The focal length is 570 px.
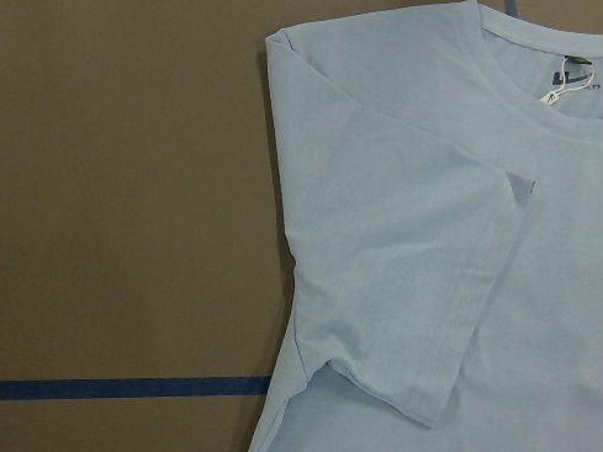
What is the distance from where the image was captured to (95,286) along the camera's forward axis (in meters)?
0.323

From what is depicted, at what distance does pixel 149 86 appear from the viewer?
376 mm

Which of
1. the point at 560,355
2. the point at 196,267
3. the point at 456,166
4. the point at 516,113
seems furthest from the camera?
the point at 516,113

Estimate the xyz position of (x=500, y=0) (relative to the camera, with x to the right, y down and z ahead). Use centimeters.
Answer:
(15.7, -17.9, 46.4)

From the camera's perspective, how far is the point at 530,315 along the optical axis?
36.6 cm

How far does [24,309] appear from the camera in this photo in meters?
0.311

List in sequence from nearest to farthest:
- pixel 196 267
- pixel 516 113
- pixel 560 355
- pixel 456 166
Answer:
pixel 196 267 < pixel 560 355 < pixel 456 166 < pixel 516 113

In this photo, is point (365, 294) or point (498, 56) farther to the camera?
point (498, 56)

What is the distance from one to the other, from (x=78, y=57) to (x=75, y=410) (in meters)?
0.223

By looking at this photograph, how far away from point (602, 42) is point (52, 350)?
1.518 feet

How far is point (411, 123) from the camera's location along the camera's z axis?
0.405 metres

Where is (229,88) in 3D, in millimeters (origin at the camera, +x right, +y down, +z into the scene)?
(-48, -93, 388)

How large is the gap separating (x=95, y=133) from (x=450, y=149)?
0.237 meters

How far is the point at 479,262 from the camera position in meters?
0.372

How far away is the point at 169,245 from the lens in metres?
0.340

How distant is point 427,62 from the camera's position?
0.428 m

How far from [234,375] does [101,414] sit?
7.4 cm

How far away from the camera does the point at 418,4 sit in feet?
1.465

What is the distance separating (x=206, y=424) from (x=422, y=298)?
0.488ft

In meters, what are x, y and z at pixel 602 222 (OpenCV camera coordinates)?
(0.209, -0.002, 0.404)

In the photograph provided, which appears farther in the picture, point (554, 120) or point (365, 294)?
point (554, 120)

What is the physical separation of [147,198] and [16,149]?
0.083 m

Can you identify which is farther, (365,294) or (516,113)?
(516,113)
